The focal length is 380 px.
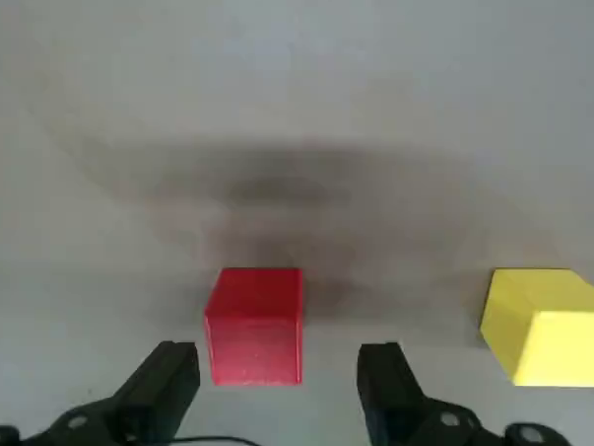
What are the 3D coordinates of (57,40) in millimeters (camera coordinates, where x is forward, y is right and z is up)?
(190, -117, 89)

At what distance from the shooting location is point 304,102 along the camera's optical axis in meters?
0.20

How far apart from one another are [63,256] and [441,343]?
249mm

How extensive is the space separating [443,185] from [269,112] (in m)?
0.10

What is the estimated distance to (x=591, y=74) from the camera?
19.2cm

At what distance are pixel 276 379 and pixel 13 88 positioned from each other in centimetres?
20.0

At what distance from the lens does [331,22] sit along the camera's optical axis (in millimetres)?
185

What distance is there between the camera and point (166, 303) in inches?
9.61

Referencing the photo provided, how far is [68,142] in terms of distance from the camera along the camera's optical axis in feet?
0.68

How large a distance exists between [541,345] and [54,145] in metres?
0.28

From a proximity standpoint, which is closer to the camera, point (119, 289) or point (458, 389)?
point (119, 289)

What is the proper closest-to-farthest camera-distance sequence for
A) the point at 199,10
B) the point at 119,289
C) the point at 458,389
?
the point at 199,10
the point at 119,289
the point at 458,389

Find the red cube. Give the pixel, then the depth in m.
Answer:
(255, 325), 0.183 m

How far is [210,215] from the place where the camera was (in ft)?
0.73

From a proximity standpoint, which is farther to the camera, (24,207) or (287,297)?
(24,207)

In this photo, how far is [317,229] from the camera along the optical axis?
0.737ft

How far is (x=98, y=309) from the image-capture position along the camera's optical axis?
246 millimetres

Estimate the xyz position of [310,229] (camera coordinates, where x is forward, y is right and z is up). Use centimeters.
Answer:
(22.5, 0.8, -0.4)
